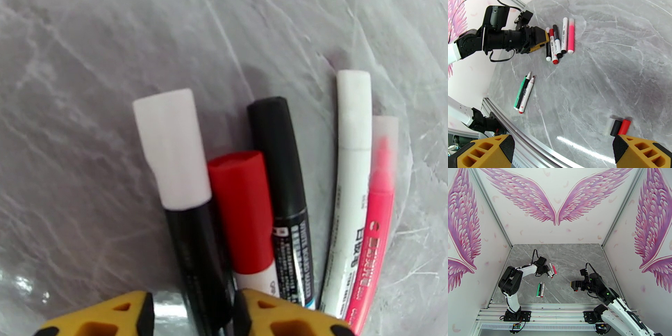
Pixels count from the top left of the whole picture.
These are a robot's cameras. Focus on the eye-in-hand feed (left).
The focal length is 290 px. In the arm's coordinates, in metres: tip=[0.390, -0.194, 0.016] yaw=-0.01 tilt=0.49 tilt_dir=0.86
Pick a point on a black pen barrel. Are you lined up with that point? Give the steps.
Black pen barrel: pixel (199, 266)
Going straight down, the gripper lands at: (203, 301)
Gap right in the image ≈ -0.003 m
Gap up in the image ≈ 0.017 m
Image right, in the arm's axes = (cos(yaw), sin(yaw)) = (cos(-0.01), sin(-0.01)) = (1.000, -0.010)
Image up, in the arm's axes = (-sin(yaw), cos(yaw)) = (0.010, 1.000)
Move = gap right * image right + gap up * image up = -0.003 * (1.000, -0.010) + 0.017 * (0.010, 1.000) = (-0.003, 0.017) m
New position = tip + move = (0.390, -0.194) + (-0.003, 0.017) = (0.387, -0.177) m
Distance to move = sqrt((-0.003)^2 + 0.017^2) = 0.017 m
Lined up (within 0.02 m)? 0.017 < 0.02, so yes
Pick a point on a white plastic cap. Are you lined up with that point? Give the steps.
White plastic cap: pixel (171, 147)
Going straight down, the gripper lands at: (203, 301)
Gap right in the image ≈ -0.012 m
Gap up in the image ≈ 0.052 m
Image right, in the arm's axes = (cos(yaw), sin(yaw)) = (cos(-0.01), sin(-0.01)) = (1.000, -0.010)
Image up, in the arm's axes = (-sin(yaw), cos(yaw)) = (0.010, 1.000)
Move = gap right * image right + gap up * image up = -0.012 * (1.000, -0.010) + 0.052 * (0.010, 1.000) = (-0.011, 0.052) m
New position = tip + move = (0.390, -0.194) + (-0.011, 0.052) = (0.379, -0.142) m
Distance to move = sqrt((-0.011)^2 + 0.052^2) = 0.053 m
Lined up (within 0.02 m)? 0.053 >= 0.02, so no
